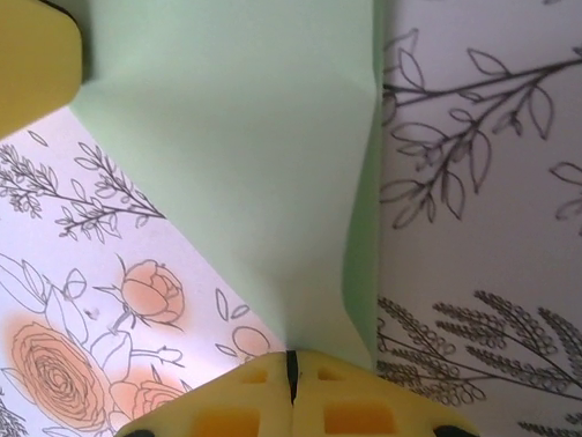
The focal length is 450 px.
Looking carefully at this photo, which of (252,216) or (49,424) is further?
(49,424)

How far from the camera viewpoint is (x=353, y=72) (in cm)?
6.7

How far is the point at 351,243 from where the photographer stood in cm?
7.9

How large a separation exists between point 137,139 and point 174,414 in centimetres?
5.1

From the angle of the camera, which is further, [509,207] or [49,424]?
[49,424]

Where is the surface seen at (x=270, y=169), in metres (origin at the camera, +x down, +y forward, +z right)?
(-0.009, 0.079, -0.004)

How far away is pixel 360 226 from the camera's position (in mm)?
77

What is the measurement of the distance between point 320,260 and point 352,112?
2.8 cm

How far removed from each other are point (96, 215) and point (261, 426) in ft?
0.20

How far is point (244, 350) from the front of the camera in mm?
100

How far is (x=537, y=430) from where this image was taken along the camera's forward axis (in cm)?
7.9

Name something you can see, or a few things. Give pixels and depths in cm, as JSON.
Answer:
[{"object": "paper plane", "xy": [238, 88], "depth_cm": 7.5}]

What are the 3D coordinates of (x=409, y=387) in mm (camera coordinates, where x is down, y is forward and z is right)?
(32, 86, 22)

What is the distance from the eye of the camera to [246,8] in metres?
0.07

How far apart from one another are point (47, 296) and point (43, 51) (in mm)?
72

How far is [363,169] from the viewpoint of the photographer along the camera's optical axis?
73mm

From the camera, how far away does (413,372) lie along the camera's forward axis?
0.09 meters
